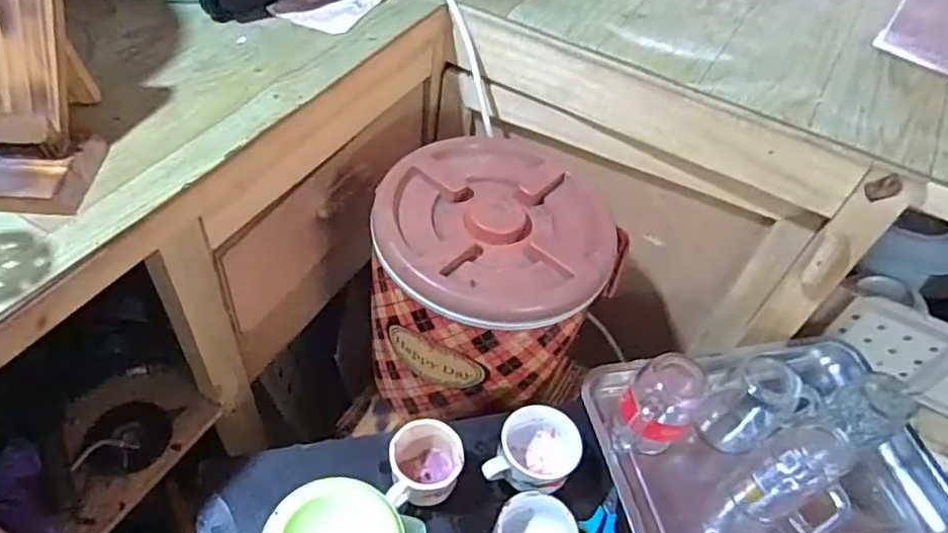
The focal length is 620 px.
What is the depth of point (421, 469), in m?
0.648
